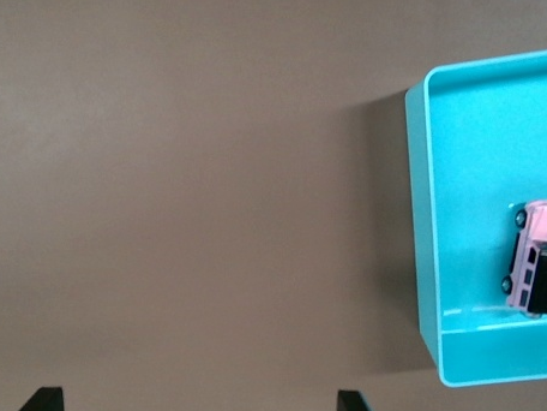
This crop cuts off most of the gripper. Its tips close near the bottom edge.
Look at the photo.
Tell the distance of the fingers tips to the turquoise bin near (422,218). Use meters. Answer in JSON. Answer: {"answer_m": 0.391}
